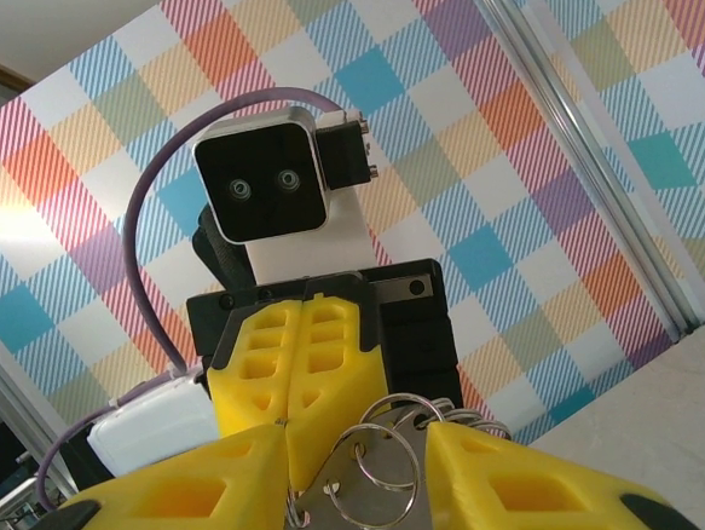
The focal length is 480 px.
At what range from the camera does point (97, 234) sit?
0.769m

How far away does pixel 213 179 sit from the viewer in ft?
0.553

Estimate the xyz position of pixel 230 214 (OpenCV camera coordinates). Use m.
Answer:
(-0.045, -0.019, 0.175)

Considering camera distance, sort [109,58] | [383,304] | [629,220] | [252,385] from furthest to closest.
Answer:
[629,220] > [109,58] > [383,304] > [252,385]

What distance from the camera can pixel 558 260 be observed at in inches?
32.82

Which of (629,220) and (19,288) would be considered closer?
(19,288)

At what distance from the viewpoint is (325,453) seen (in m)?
0.112

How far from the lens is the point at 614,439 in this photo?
2.255 feet

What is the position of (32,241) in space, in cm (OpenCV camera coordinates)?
(-52.2, -3.8, 76.1)

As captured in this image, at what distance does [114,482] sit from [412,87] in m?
0.803

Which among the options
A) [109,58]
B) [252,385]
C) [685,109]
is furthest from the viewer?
[109,58]

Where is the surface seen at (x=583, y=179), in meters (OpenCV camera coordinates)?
(0.400, -0.148, 0.824)

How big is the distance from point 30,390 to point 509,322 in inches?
32.38

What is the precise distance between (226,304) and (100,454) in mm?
300

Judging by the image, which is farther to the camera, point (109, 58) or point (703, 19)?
point (109, 58)

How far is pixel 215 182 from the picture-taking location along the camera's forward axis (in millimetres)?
169

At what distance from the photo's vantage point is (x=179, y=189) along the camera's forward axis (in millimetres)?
774

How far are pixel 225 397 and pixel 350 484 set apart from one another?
0.039m

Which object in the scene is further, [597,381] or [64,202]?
[597,381]

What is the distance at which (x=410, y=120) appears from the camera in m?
0.794

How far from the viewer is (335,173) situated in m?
0.178

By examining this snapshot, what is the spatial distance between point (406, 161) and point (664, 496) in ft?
1.903

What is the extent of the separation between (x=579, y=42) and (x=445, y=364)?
68.9cm
